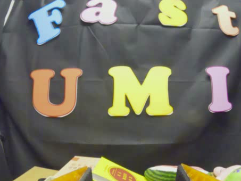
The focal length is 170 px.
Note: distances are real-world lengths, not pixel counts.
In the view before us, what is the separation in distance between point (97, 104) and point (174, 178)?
592mm

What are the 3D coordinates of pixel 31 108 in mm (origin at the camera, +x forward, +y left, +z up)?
(958, 559, -122)

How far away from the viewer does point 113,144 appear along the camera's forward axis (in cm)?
89.7

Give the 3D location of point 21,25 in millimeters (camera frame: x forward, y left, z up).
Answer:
(1015, 741, 558)

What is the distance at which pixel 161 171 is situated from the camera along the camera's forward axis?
2.045 ft

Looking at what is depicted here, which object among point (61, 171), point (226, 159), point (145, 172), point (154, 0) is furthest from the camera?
point (154, 0)

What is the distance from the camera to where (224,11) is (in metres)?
0.910

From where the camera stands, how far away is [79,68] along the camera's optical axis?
0.969 metres

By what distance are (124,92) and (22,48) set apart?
78.8 centimetres

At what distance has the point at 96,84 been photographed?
3.122 feet

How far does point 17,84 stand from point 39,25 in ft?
1.598

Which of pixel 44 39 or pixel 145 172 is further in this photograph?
pixel 44 39

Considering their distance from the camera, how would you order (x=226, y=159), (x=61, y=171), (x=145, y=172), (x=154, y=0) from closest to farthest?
(x=61, y=171), (x=145, y=172), (x=226, y=159), (x=154, y=0)

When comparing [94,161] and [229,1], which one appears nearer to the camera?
[94,161]

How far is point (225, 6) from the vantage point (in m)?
0.912

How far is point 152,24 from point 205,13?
0.393 m

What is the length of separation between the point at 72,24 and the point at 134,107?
2.359ft

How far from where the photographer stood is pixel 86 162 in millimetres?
748

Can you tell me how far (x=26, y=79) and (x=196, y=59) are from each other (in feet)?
3.459

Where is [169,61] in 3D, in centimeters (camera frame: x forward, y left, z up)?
(94.0, -27.6, 19.3)

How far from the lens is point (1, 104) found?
3.163ft

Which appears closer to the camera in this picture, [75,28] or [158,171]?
[158,171]

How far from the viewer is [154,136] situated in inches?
35.00
